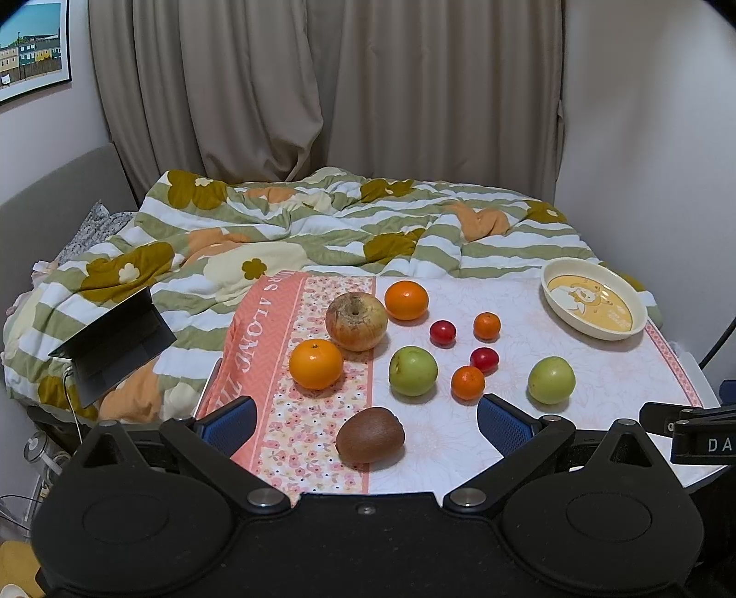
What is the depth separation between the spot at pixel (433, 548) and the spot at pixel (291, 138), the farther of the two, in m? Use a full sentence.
How much farther the spot at pixel (291, 138) is than the spot at pixel (433, 548) from the camera: 1.199 m.

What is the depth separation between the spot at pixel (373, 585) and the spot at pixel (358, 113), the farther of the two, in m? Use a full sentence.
How much farther the spot at pixel (358, 113) is than the spot at pixel (373, 585) from the camera: 1.256 m.

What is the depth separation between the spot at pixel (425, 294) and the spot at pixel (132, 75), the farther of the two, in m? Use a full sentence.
How much farther the spot at pixel (132, 75) is than the spot at pixel (425, 294) from the camera: 0.526 m.

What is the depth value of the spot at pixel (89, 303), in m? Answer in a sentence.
The distance from the camera to the spot at pixel (89, 303) comes out to 0.710 m.

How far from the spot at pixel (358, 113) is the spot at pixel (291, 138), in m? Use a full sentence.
The real-world distance between the spot at pixel (291, 138) and the spot at pixel (358, 113) is approximately 0.311 m.

